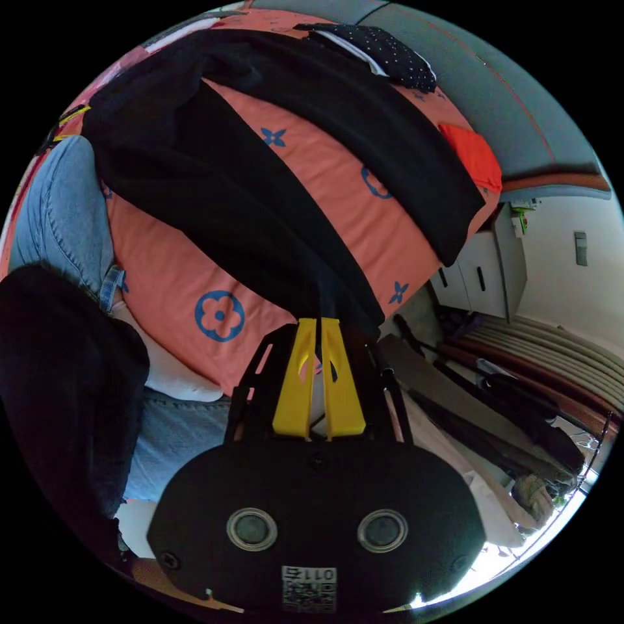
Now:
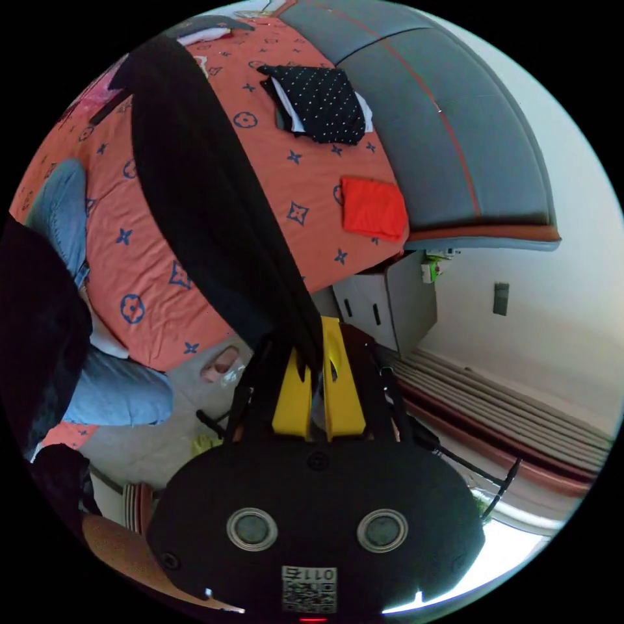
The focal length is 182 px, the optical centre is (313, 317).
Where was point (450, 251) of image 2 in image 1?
[533, 201]
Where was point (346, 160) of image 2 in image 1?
[431, 106]
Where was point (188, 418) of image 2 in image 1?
hidden
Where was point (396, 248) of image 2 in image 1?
[496, 201]
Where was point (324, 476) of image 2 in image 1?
on the gripper
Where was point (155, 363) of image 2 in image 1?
hidden
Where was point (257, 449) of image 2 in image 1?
on the gripper
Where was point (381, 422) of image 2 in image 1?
on the gripper
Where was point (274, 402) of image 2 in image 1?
on the gripper
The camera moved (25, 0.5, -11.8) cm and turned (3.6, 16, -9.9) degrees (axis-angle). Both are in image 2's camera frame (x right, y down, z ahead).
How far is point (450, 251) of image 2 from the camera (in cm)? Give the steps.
Match in image 1: (533, 201)
Lens distortion: too large to triangulate
Estimated depth: about 71.4 cm
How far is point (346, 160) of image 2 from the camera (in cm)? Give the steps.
Match in image 1: (431, 106)
Lens distortion: too large to triangulate
Estimated depth: about 47.7 cm
